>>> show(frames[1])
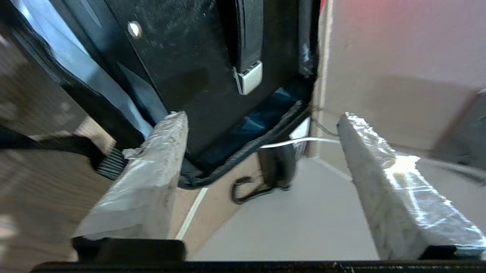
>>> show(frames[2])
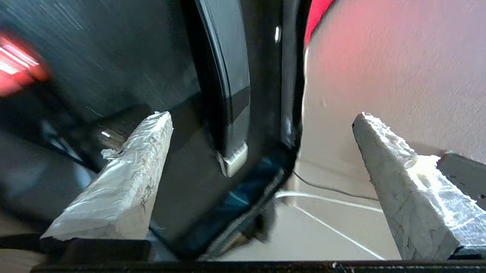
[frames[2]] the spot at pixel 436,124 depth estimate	36 cm
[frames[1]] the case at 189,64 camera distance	19 cm
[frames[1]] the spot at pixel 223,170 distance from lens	26 cm
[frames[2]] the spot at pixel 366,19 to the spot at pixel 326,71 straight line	11 cm
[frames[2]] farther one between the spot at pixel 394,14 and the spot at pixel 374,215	The spot at pixel 374,215
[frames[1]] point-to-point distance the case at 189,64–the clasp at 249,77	6 cm
